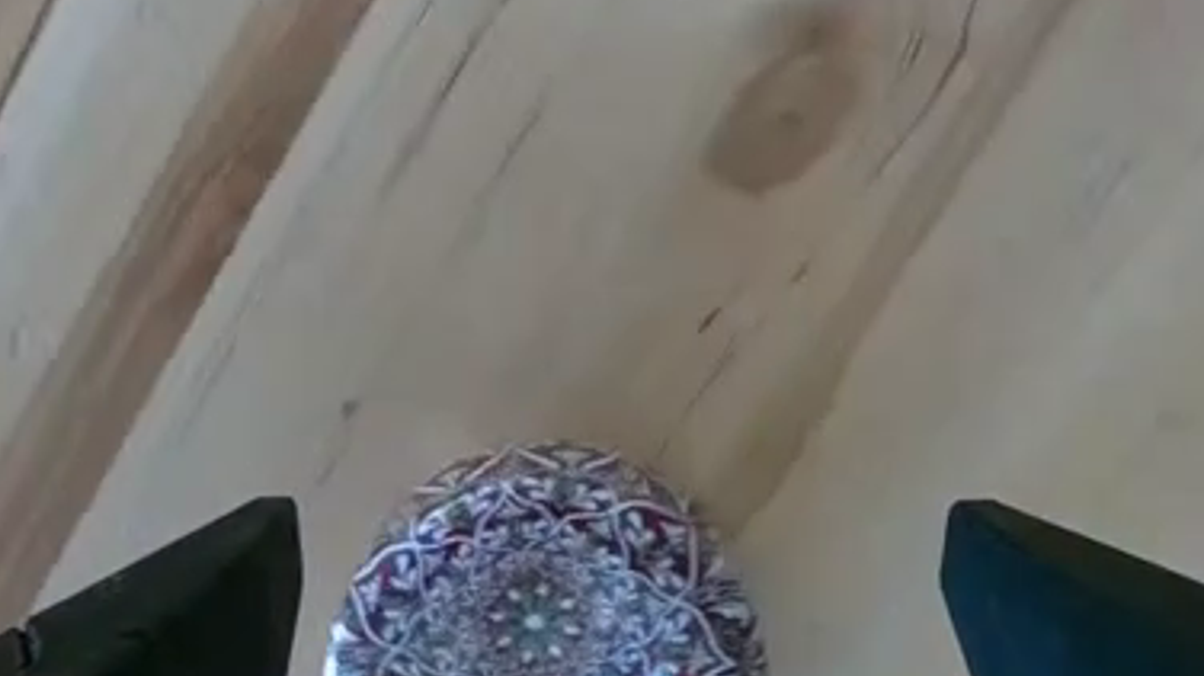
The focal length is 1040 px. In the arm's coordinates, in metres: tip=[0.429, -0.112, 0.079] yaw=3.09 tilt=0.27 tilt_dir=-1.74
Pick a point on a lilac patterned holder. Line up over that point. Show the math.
Lilac patterned holder: pixel (545, 667)
Where the gripper would land: (595, 510)
Error right in the picture ≈ -0.007 m
Error up in the picture ≈ -0.022 m
Picture right, in the arm's axes = (cos(yaw), sin(yaw)) = (cos(3.09), sin(3.09)) = (-0.999, 0.052)
Picture up, in the arm's axes = (-sin(yaw), cos(yaw)) = (-0.052, -0.999)
Move = error right × picture right + error up × picture up = -0.007 × (-0.999, 0.052) + (-0.022) × (-0.052, -0.999) = (0.008, 0.022) m
Target = tip + move = (0.429, -0.112) + (0.008, 0.022) = (0.437, -0.090) m
Distance to move = √(0.008² + 0.022²) = 0.023 m
Lined up before moving (within 0.02 m)? 0.023 ≥ 0.02, so no
